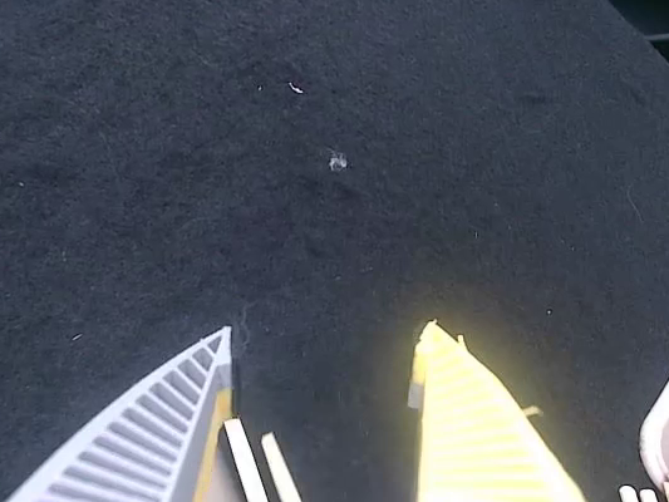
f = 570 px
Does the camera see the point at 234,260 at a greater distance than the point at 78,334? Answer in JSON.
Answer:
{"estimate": true}
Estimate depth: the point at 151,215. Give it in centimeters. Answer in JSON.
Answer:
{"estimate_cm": 19.6}
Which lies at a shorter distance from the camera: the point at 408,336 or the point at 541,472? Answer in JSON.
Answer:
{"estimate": "point at 541,472"}
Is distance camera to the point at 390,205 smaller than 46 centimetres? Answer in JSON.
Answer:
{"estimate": true}
